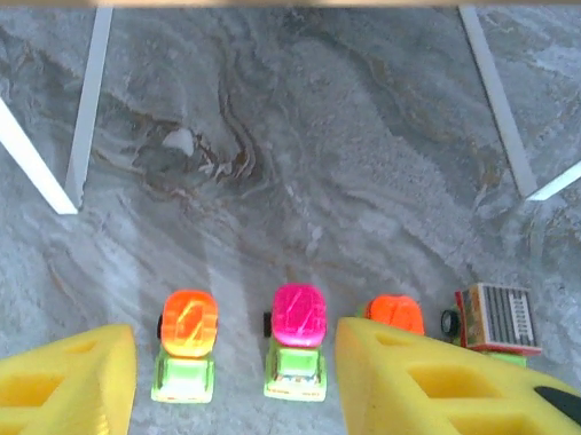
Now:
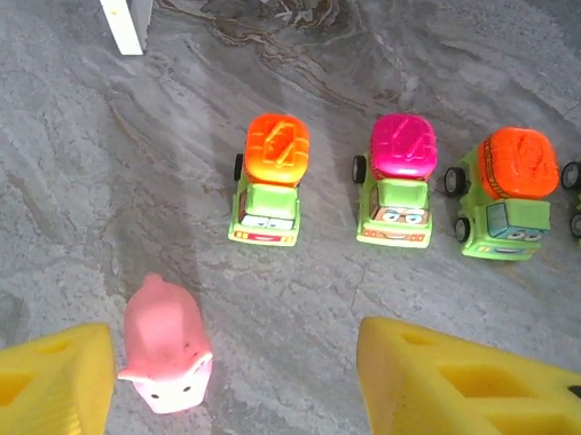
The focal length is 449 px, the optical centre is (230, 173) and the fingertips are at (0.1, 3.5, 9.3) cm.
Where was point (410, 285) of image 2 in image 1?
[312, 434]
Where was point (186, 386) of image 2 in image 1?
out of view
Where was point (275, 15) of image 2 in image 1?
[198, 168]
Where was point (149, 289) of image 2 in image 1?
out of view
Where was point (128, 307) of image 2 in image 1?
out of view
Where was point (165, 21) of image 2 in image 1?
[100, 176]
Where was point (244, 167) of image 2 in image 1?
[162, 340]
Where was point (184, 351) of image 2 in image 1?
out of view
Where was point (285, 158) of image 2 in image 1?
[195, 336]
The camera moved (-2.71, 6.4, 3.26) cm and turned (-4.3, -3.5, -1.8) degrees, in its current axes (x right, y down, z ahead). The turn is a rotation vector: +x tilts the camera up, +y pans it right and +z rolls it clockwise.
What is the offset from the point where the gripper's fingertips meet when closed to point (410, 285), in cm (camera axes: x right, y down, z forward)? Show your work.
Match in image 1: (312, 434)
Lens distortion: small
Corrected for the turn = (312, 434) rotated by (4.3, 3.5, 1.8) degrees = (329, 396)
Shift in y = 396 - 285 = 111 px
Pixels from centre = 396 - 173 = 223 px
Depth = (focal length · move down - pixels from centre · move ahead) / shift = (449 · 6.4 - 223 · 3.26) / 111 = (2873.6 - 726.98) / 111 = 2146.62 / 111 = 19.3 cm
Right of the camera = (x - centre x) · depth / focal length = (410 - 230) · 19.3 / 449 = 7.7 cm
Down from the camera = (y - centre y) · depth / focal length = (285 - 173) · 19.3 / 449 = 4.8 cm
From the fingertips = (right, down, depth) - fingertips = (7.7, 4.8, 19.3) - (0.1, 3.5, 9.3) = (7.6, 1.3, 10.0) cm
Between the fingers? no
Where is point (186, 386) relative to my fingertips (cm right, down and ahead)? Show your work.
Match in image 1: out of view, so can't triangulate
Depth by eye ≈ 15.6 cm
Right of the camera = (x - centre x) · depth / focal length = (186 - 230) · 15.6 / 449 = -1.5 cm
Down from the camera = (y - centre y) · depth / focal length = (386 - 173) · 15.6 / 449 = 7.4 cm
From the fingertips = (right, down, depth) - fingertips = (-1.5, 7.4, 15.6) - (0.1, 3.5, 9.3) = (-1.6, 3.9, 6.3) cm
Between the fingers? no
